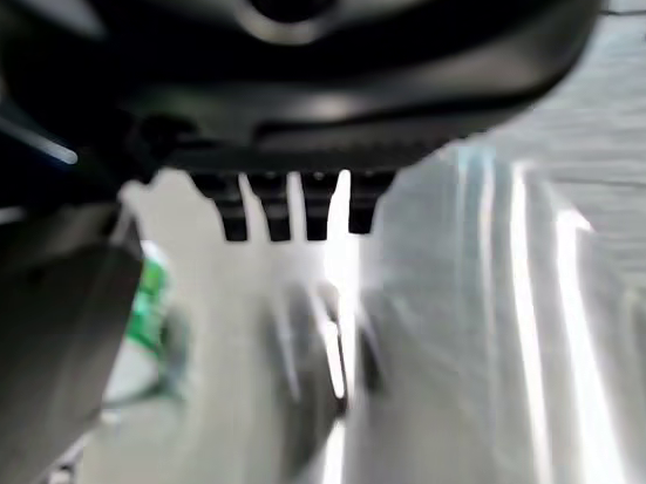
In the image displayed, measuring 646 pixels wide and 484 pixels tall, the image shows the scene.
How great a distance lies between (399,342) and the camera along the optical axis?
7.47 inches

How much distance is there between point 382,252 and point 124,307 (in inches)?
7.57

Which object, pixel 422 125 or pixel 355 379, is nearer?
pixel 422 125

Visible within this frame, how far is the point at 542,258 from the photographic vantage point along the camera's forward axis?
0.742ft

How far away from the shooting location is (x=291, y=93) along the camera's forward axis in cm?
5.6

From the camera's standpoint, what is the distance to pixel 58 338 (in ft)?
0.224

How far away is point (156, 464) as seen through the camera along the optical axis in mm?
134

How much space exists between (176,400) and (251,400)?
36 millimetres

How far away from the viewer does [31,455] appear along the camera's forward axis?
0.075 m

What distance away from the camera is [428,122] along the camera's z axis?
6.2 centimetres

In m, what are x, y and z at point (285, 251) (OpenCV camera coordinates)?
(-0.027, 0.007, 0.251)

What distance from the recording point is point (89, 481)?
0.430 feet

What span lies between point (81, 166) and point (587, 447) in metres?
0.196

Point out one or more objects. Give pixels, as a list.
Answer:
- can [149,300]

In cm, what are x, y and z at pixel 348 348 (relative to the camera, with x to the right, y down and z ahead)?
(1.2, 5.3, 17.4)

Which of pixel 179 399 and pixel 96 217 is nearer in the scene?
pixel 96 217

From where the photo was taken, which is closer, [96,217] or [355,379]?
[96,217]

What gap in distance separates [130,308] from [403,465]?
0.412 feet
